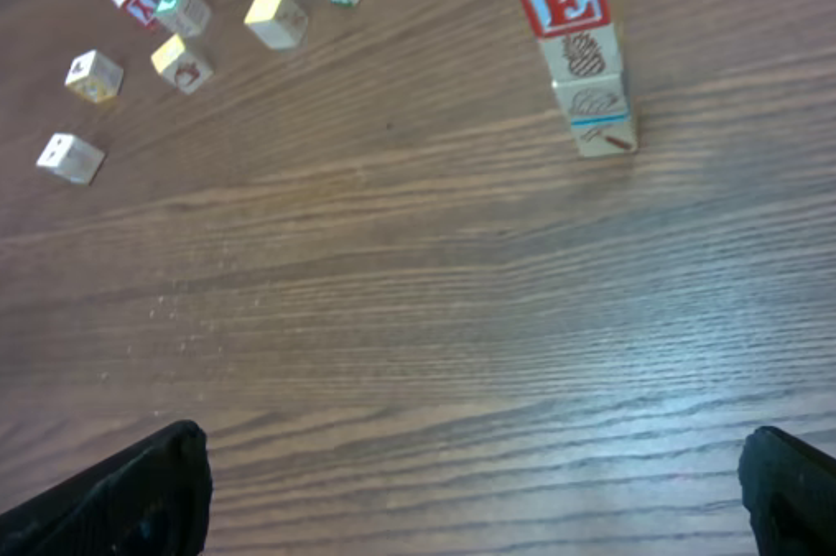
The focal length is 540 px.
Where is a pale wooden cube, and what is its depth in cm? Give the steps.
Pixel: (73, 158)
Endpoints: (62, 176), (80, 140)
Apparent span = sqrt((80 - 62)**2 + (176 - 140)**2) = 40 px
True span ~ 3.4 cm
Distance from the camera = focal length * true span / apparent span = 540 * 3.4 / 40 = 45.9 cm
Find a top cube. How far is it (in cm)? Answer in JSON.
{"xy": [552, 12], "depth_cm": 19.8}
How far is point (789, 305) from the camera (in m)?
0.223
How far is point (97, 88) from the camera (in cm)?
49.1
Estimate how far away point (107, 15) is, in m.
0.578
